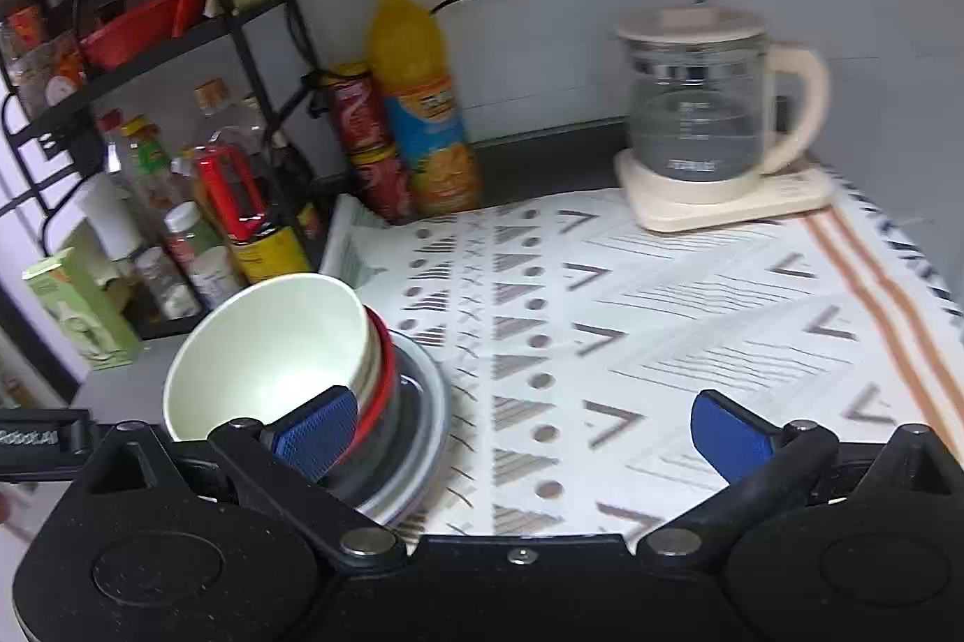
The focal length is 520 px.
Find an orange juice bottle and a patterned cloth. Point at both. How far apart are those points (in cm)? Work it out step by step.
Orange juice bottle: at (404, 43), depth ≈ 47.6 cm
Patterned cloth: at (575, 330), depth ≈ 42.7 cm
Gap in the image plane ≈ 31.9 cm
Depth gap = 47.6 − 42.7 = 4.9 cm
Straight-line distance = √(gap in the image plane² + depth gap²) = √(31.9² + 4.9²) = 32.3 cm
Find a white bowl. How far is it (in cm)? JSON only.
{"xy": [291, 336], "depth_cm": 34.6}
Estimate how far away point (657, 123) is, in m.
0.455
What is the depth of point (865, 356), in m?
0.340
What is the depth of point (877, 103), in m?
0.622
